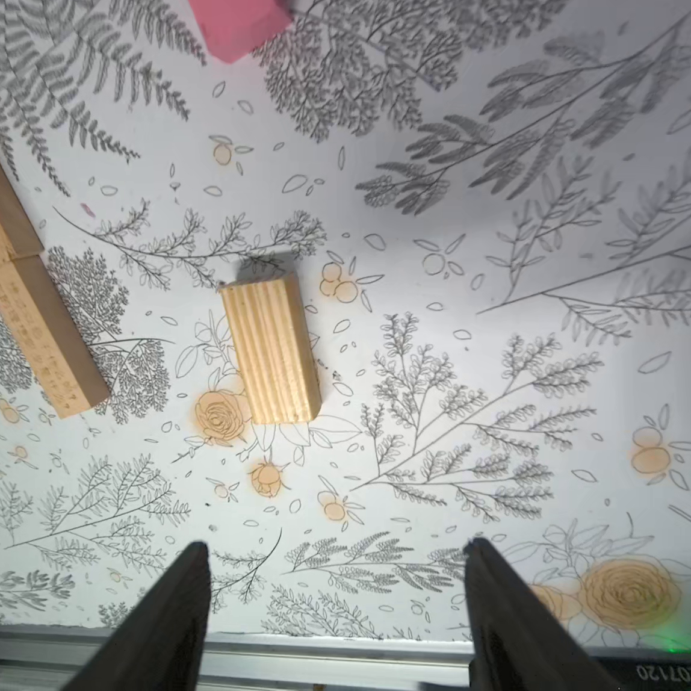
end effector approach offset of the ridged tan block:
0.092 m.
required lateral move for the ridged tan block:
Left.
